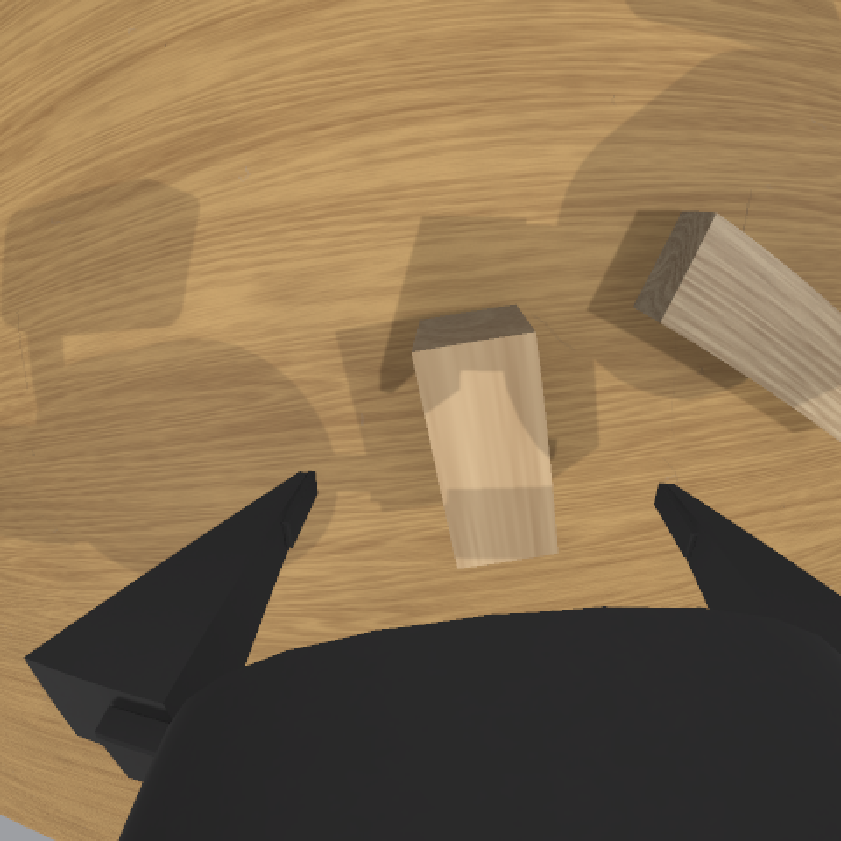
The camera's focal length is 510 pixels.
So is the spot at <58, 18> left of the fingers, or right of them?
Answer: That's left.
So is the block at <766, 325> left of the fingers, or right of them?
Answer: That's right.
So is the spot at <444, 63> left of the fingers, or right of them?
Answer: That's left.
